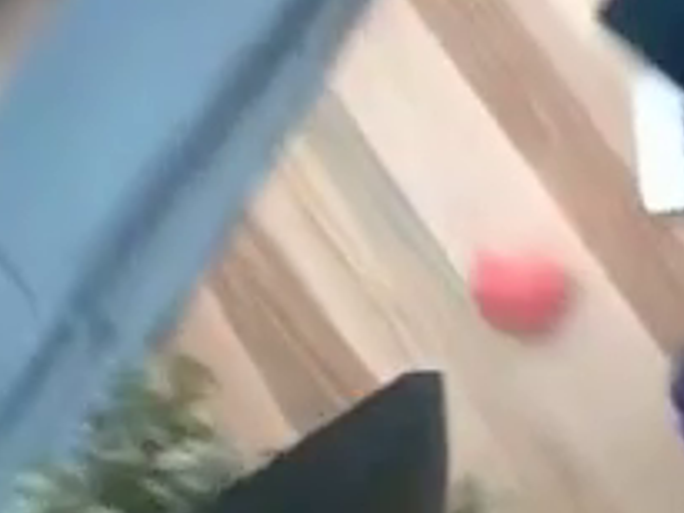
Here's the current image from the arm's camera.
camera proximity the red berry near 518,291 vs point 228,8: the red berry near 518,291
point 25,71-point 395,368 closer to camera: point 395,368
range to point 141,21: 0.476 metres
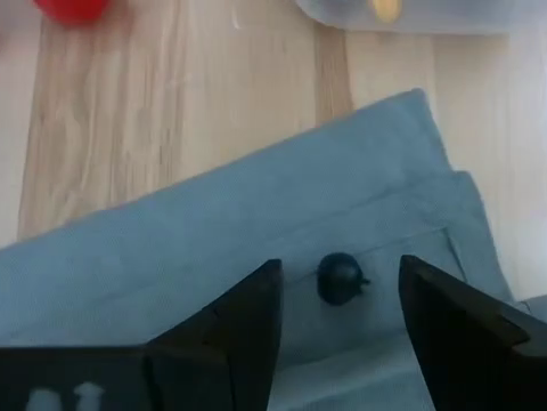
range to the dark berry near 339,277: 0.110 metres
